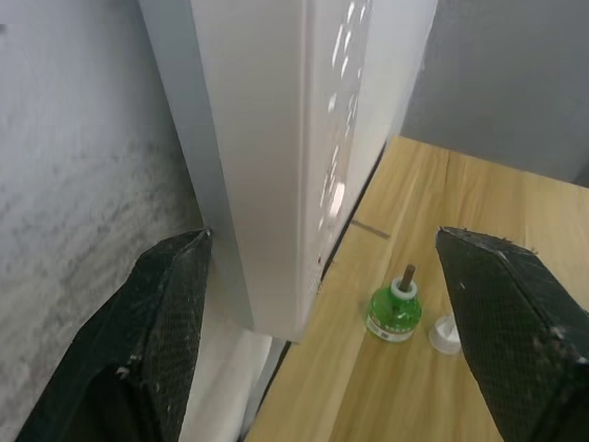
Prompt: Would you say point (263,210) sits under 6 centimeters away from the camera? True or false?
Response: false

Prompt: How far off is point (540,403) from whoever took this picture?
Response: 6.3 centimeters

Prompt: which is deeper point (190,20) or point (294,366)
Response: point (294,366)

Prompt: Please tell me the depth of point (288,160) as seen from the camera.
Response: 8.0 centimeters

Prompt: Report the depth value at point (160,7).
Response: 6.5 centimeters

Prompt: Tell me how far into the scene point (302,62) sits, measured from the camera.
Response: 6.6 centimeters

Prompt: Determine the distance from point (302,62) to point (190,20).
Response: 1.9 centimeters

